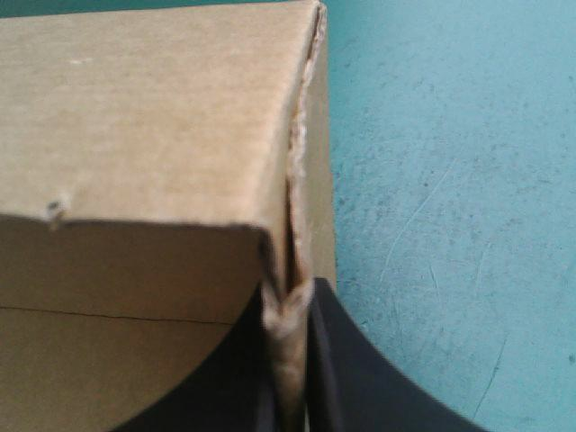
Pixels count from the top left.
### From the camera, how far is pixel 313,342? [cm] A rough figure will do. Leave out the unit.
9

### is the camera less than 10 cm away from pixel 453,206
no

### Please tell me the depth of pixel 271,281 as seen from the camera. [cm] A rough figure will do. Leave out the unit.
8

### Tell me if pixel 474,77 is beyond 50 cm from the camera.
no

### Find the distance between pixel 467,289 and the camera. [cm] A rough figure will do. Leave out the unit.
23

